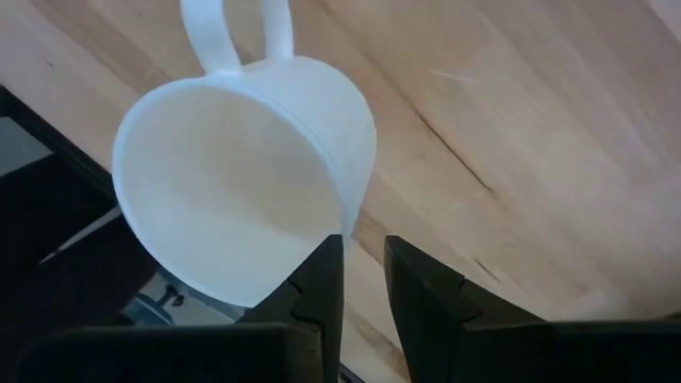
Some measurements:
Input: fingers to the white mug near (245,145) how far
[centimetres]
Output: around 8.0 centimetres
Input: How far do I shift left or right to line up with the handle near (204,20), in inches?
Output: left: 2.0 inches
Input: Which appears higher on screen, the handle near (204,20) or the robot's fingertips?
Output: the handle near (204,20)
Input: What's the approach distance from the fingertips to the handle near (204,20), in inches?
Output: around 0.6 inches
